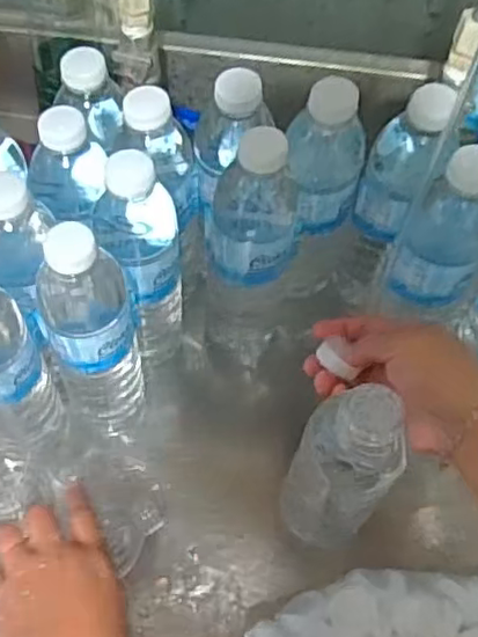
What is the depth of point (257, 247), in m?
0.503
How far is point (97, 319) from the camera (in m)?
0.473
